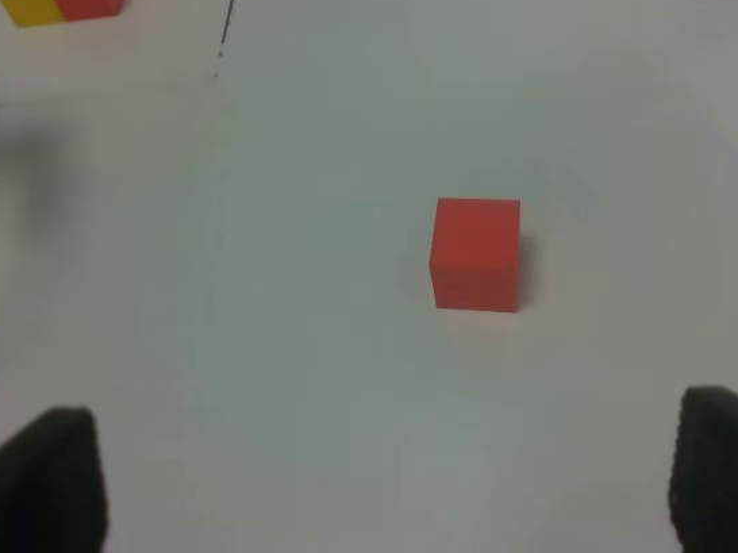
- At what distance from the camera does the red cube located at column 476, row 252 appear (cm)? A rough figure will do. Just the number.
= 37
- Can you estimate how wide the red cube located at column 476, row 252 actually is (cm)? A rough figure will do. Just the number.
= 4
